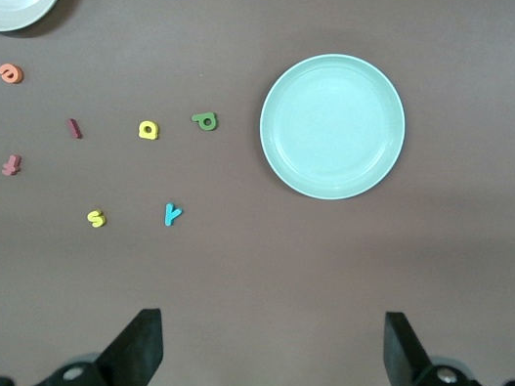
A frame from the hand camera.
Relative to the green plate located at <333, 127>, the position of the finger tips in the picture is lower.
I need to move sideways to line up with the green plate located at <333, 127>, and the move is 2.4 inches to the right.
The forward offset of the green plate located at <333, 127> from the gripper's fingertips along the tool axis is 15.3 inches.
